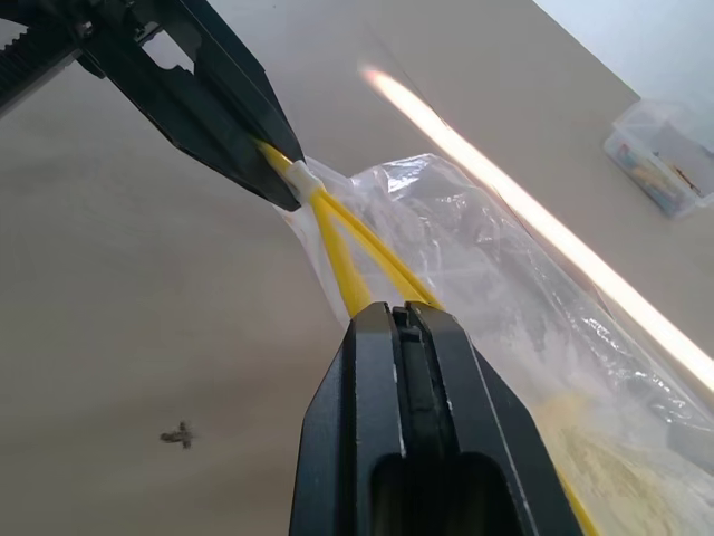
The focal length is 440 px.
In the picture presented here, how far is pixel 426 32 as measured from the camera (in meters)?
0.398

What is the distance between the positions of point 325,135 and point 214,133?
123 millimetres

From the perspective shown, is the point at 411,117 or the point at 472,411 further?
the point at 411,117

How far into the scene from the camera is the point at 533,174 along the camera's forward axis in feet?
1.027

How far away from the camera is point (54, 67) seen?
0.133 metres

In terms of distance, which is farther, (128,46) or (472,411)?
(128,46)

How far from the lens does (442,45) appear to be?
1.291 feet

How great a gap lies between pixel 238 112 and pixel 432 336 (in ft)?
0.304

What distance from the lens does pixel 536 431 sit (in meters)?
0.063

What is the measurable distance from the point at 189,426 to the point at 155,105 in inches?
3.69

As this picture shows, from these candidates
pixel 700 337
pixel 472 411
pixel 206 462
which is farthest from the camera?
pixel 700 337

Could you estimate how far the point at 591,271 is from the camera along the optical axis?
265mm

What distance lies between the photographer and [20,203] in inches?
6.03

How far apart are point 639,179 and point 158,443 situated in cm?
41.6

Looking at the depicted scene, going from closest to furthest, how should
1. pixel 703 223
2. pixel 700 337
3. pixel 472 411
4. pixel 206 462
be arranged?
1. pixel 472 411
2. pixel 206 462
3. pixel 700 337
4. pixel 703 223

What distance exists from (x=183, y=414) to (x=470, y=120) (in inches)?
11.23

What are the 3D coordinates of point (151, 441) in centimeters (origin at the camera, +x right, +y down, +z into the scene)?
(-5.7, 4.9, 12.4)

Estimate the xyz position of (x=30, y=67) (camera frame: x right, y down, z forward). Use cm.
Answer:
(-9.6, -6.0, 13.0)

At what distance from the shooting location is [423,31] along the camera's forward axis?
397mm

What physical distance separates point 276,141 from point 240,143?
1.1 cm

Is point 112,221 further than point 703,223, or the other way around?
point 703,223

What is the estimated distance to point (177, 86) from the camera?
0.123 meters

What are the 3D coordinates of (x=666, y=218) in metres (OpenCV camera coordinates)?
(0.258, -0.042, 0.354)
